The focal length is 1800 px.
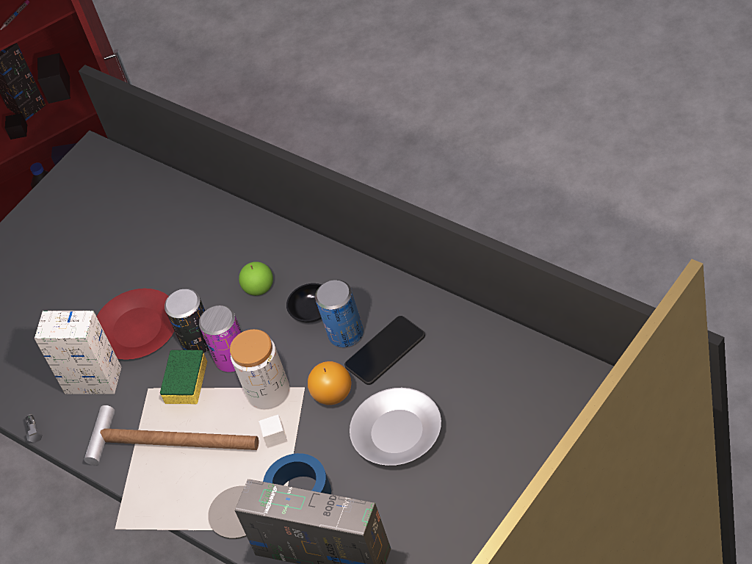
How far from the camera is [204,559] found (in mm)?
3903

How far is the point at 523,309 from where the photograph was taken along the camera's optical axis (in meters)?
3.255

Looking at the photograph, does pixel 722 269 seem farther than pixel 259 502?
Yes

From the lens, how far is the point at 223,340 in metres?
3.186

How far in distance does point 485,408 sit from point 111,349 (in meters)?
0.695

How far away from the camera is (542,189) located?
4.384 metres

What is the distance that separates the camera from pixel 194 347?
327.9cm

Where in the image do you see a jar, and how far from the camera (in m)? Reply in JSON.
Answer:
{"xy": [259, 369], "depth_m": 3.100}

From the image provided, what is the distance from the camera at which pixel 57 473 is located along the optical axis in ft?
13.511

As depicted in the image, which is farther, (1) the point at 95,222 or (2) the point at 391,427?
(1) the point at 95,222

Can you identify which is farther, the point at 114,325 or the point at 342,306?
the point at 114,325

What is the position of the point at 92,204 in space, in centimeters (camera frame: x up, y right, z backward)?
(15.5, -56.5, -359.0)

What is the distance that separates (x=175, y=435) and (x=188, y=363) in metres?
0.147

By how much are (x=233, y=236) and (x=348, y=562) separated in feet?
2.639

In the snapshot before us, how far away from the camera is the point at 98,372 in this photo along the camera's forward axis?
10.597ft

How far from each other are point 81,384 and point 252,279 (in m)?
0.366

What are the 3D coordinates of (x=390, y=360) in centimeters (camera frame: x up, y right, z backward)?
(-13.9, 2.6, -320.4)

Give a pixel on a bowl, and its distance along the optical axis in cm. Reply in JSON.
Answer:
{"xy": [304, 304], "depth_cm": 332.5}

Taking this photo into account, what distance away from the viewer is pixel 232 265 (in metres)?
3.422
